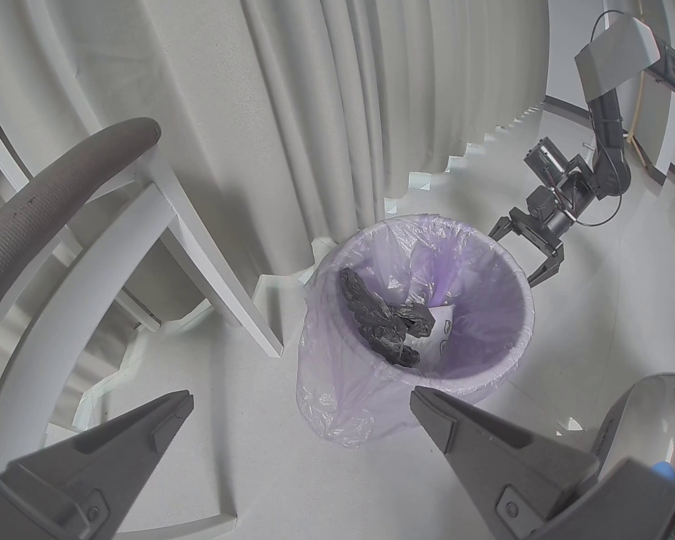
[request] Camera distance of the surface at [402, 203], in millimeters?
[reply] ~771 mm
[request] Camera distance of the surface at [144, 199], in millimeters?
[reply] ~155 mm
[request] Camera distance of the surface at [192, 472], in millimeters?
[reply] ~297 mm
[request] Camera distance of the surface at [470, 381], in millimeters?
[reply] ~182 mm
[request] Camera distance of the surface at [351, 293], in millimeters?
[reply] ~277 mm
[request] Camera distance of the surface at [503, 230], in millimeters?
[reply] ~412 mm
